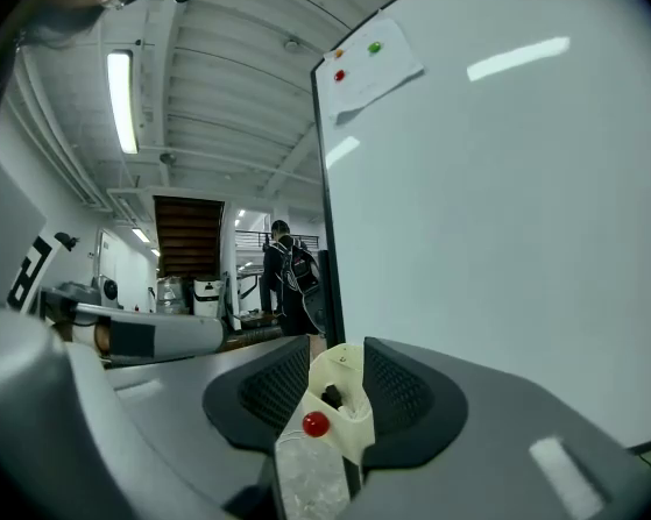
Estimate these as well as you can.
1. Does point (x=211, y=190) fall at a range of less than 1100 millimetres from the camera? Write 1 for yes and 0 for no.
0
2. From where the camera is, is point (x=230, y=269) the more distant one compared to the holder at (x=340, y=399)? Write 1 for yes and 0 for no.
1
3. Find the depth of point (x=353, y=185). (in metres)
about 0.273 metres
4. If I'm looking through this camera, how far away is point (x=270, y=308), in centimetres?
about 205.5 centimetres
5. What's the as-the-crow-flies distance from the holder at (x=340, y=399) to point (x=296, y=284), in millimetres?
about 1190 millimetres
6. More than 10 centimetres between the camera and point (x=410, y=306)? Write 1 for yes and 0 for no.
1
